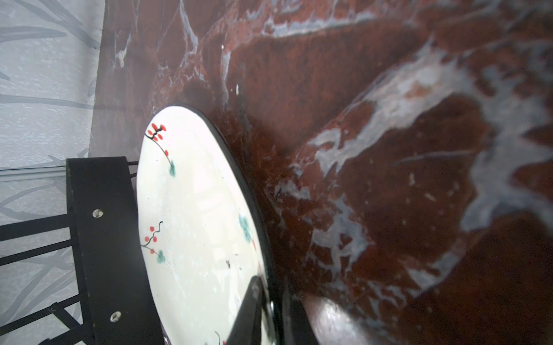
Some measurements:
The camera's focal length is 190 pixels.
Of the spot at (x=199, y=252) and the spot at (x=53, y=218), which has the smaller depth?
The spot at (x=199, y=252)
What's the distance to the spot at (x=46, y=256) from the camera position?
25.7 inches
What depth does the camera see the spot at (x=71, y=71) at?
16.1 inches
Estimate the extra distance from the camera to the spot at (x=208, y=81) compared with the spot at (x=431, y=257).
2.9 inches
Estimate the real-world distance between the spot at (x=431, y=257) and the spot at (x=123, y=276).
9.9 inches
